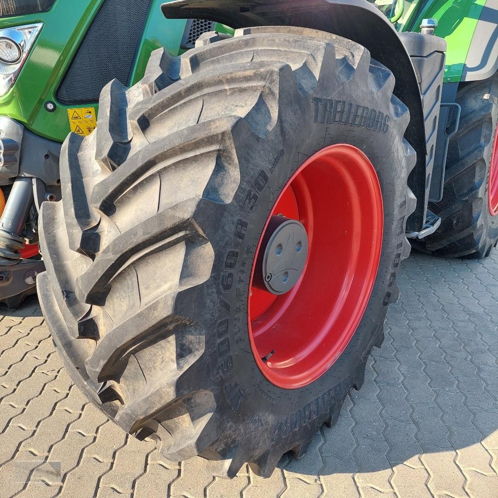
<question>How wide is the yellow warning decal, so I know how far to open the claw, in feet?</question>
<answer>0.4</answer>
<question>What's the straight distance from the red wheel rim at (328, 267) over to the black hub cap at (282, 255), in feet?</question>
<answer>1.5</answer>
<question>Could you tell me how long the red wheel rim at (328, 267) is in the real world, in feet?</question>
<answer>3.1</answer>
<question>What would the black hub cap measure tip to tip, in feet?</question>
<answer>0.8</answer>
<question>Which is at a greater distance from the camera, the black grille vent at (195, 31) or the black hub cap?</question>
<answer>black grille vent</answer>
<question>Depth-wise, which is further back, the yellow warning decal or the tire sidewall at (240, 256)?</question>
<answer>yellow warning decal</answer>
